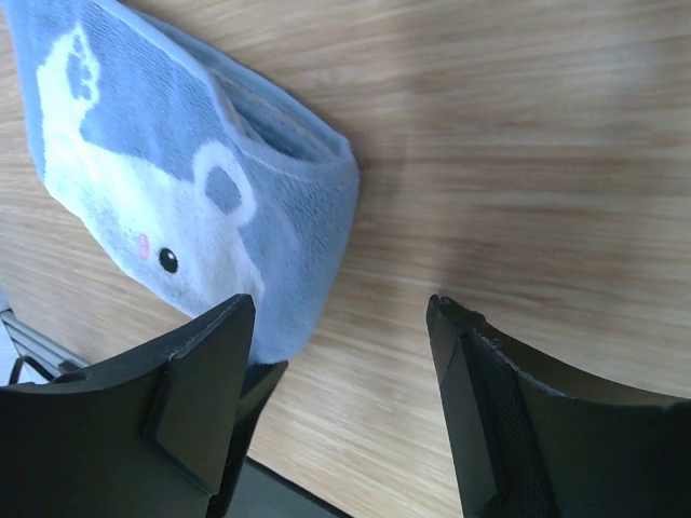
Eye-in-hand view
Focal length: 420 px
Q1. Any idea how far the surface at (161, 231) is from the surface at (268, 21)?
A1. ~113mm

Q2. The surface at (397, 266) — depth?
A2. It's 157mm away.

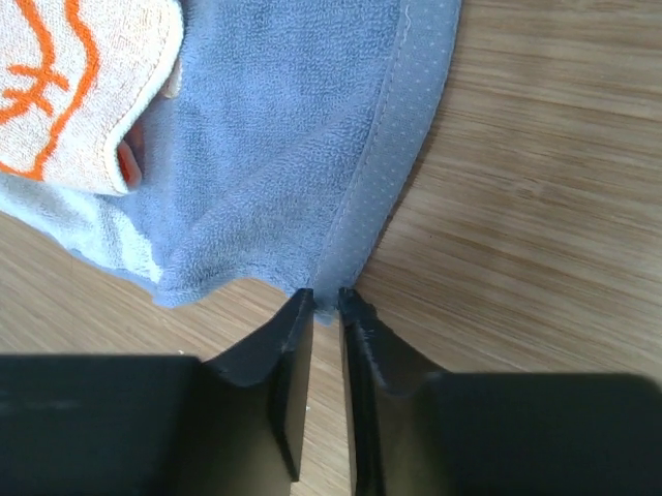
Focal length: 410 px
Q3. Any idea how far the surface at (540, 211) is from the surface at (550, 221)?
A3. ~4mm

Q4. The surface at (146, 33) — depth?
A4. It's 145mm away.

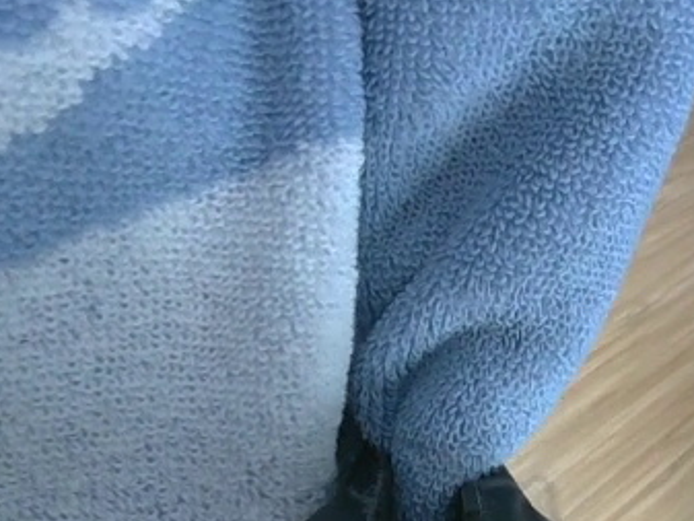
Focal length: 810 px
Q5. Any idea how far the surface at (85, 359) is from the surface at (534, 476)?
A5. ~136mm

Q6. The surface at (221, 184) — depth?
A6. It's 126mm away.

